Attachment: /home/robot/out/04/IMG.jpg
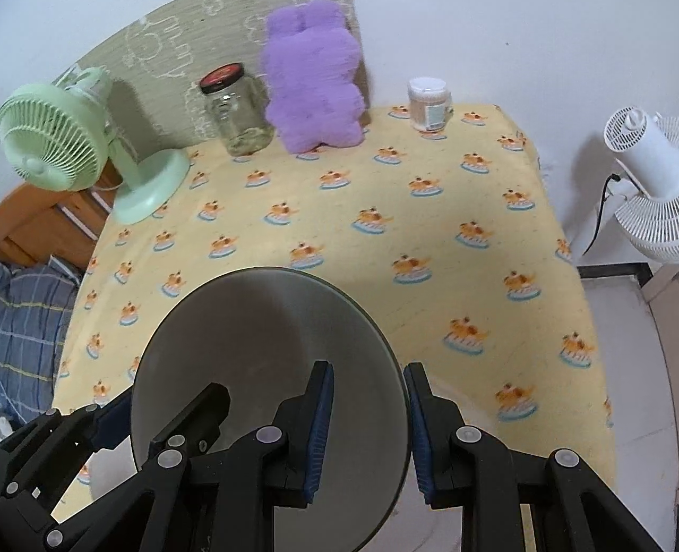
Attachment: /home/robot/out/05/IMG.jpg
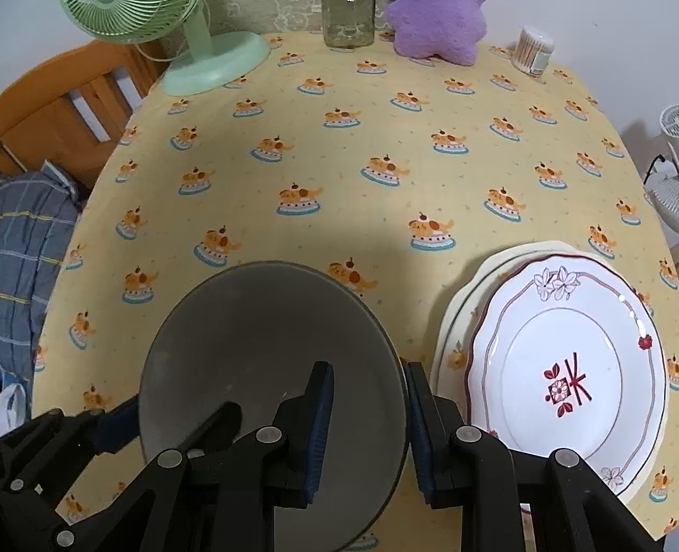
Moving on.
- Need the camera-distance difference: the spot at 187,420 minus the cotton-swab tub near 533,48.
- Roughly -19.0 cm
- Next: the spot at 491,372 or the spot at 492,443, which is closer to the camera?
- The spot at 492,443
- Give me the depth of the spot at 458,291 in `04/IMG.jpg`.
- Roughly 30.4 cm
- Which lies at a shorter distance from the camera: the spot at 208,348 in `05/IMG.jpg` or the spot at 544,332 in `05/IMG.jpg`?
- The spot at 208,348 in `05/IMG.jpg`
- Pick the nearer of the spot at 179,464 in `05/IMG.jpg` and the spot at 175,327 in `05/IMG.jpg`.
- The spot at 179,464 in `05/IMG.jpg`
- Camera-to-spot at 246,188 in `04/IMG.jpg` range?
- Roughly 44.2 cm
